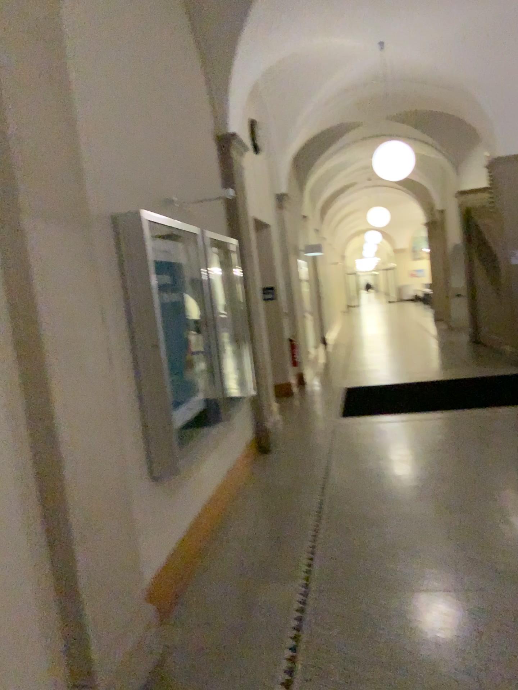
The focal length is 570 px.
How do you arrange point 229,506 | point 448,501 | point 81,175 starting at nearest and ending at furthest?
point 81,175, point 448,501, point 229,506

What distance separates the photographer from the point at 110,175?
312cm

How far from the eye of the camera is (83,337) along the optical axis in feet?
7.92

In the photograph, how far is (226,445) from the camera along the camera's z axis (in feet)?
16.1

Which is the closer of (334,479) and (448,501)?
(448,501)

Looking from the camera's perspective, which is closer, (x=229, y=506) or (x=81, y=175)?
(x=81, y=175)

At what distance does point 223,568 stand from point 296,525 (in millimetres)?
709

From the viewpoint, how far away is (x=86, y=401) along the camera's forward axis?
238cm

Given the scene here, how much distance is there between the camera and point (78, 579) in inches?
85.9

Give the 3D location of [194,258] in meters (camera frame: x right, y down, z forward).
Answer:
(-0.46, -0.57, 4.16)

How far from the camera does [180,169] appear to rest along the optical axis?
4445 mm

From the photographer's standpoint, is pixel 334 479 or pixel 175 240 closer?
pixel 175 240

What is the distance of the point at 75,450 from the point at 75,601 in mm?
570

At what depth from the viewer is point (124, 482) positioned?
2.72 metres

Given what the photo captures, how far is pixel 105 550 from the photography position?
7.87 feet

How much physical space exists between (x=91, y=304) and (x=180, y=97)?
2.86 meters

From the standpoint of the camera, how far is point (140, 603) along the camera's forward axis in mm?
2654

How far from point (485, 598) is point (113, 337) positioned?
233 centimetres

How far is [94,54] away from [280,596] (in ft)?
10.1

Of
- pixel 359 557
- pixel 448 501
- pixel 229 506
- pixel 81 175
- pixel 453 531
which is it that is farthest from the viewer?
pixel 229 506

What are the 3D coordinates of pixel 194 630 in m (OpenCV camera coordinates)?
(-0.32, 1.49, 2.90)

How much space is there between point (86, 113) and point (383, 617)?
114 inches

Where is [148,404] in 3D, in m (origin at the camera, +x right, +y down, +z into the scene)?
(-0.60, 0.37, 3.14)
